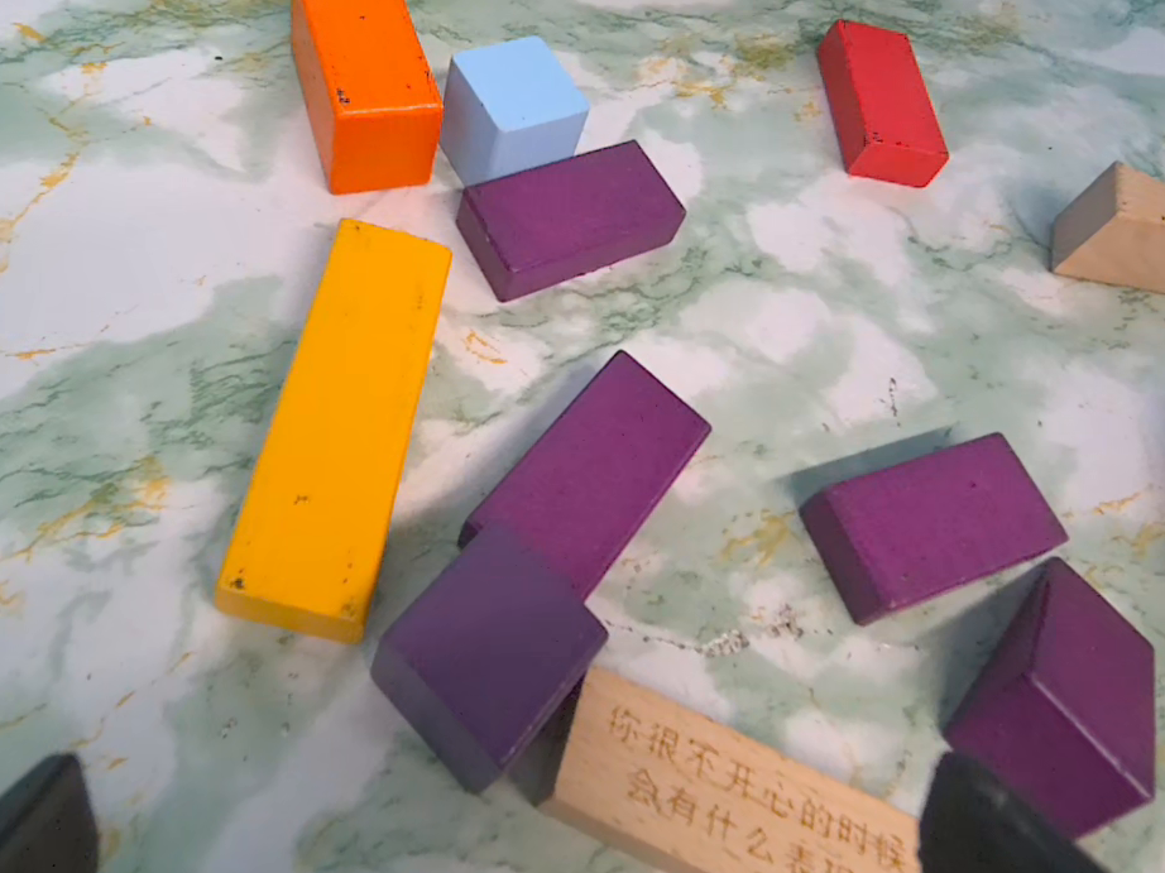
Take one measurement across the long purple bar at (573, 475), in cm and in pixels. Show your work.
Physical size ≈ 2.9 cm
Opposite edges: (535, 443), (638, 529)
Apparent size = sqrt((638 - 535)^2 + (529 - 443)^2) = 134 px
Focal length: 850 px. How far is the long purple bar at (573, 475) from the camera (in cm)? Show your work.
Depth = focal length * physical size / apparent size = 850 * 2.9 / 134 = 18.4 cm
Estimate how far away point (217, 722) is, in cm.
16.3
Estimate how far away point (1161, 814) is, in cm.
19.3
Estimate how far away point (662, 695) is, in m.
0.17
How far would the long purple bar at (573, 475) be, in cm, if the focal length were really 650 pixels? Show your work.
Depth = focal length * physical size / apparent size = 650 * 2.9 / 134 = 14.1 cm
